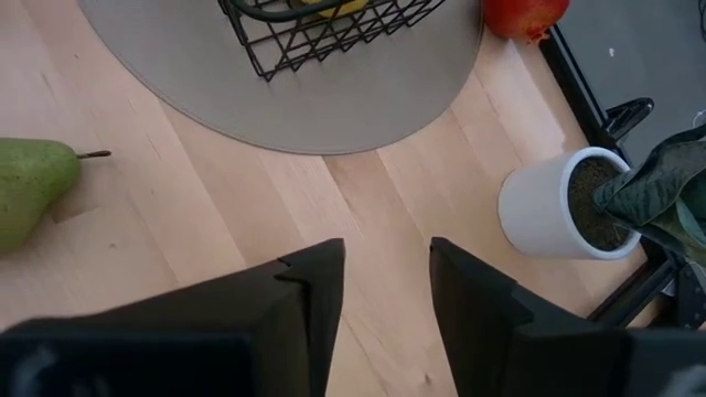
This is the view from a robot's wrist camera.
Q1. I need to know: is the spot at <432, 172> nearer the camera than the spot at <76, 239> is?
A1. No

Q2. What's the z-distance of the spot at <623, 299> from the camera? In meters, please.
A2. 0.356 m

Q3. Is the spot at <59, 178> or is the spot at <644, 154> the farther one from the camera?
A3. The spot at <644, 154>

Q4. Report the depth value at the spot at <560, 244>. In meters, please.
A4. 0.295 m

